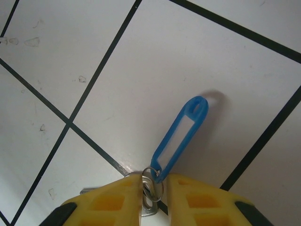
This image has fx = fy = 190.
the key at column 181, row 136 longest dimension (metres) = 0.052
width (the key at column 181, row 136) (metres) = 0.013
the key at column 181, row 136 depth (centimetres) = 10.1
